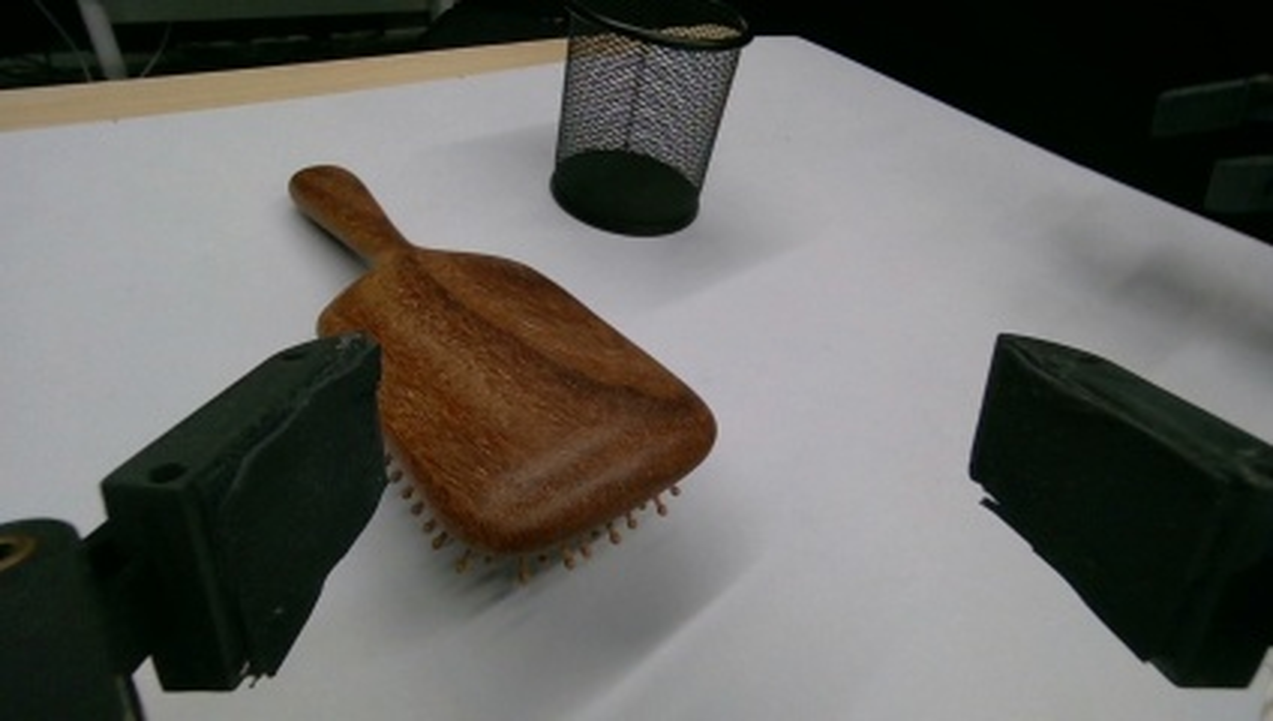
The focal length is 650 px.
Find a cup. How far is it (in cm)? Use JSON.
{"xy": [653, 52], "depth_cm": 27.5}
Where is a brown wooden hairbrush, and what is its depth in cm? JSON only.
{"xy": [544, 428], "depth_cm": 16.8}
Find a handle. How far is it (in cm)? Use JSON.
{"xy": [334, 199], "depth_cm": 27.1}
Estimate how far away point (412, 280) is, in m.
0.216
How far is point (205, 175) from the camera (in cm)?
30.9
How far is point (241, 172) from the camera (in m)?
0.316
